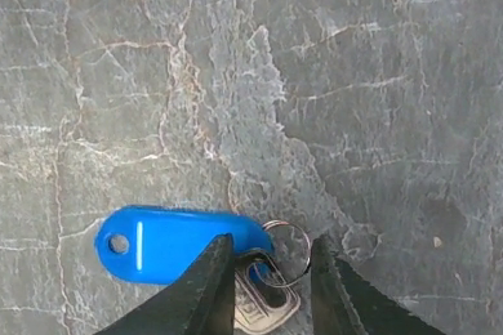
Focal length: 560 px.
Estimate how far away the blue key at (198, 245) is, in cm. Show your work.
Real span: about 5.0 cm
Edge pixels: (94, 245), (272, 245)
Apparent span = 272 - 94 = 178 px
Distance from the camera = focal length * real span / apparent span = 560 * 5.0 / 178 = 15.7 cm
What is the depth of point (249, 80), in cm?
14.9
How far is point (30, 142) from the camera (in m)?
0.152
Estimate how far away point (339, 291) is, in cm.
10.2
